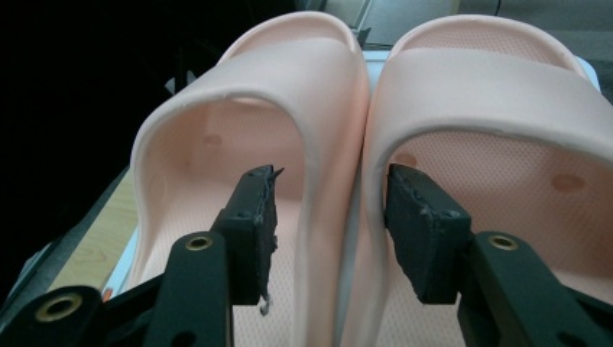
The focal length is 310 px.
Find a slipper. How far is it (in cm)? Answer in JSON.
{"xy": [288, 136], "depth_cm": 17.6}
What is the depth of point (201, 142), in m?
0.182
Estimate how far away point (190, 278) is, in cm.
6.1
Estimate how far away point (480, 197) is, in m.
0.140
